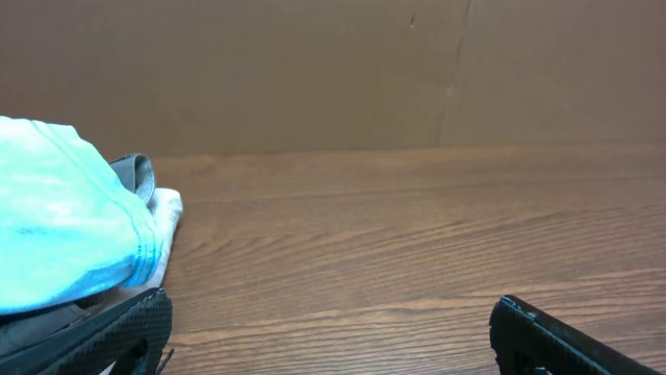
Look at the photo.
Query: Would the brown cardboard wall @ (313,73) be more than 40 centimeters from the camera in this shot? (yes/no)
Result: Yes.
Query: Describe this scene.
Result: A pile of fabric, with a light turquoise piece on top and grey and white pieces beneath, sits on the left of a brown wood-grain surface. A plain brown wall or panel stands behind it, and the rest of the surface is mostly clear. Two dark gripper fingers reach in from the bottom of the view.
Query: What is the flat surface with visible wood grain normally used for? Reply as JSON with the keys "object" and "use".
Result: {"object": "wood-grain surface", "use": "putting things on or working on"}
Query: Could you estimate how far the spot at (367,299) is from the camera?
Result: 32.6 centimeters.
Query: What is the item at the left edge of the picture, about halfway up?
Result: It is a piece of light turquoise fabric with a stitched edge, lying on top of other cloth.
